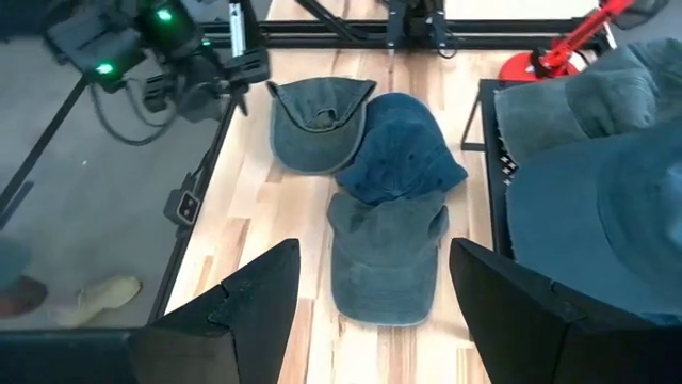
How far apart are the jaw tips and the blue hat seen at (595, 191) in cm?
25.2 centimetres
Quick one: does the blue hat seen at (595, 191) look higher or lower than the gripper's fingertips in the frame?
higher
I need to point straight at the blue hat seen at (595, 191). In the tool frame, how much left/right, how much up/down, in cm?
18.8 centimetres to the right, then 4.0 centimetres down
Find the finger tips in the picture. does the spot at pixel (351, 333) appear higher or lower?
lower
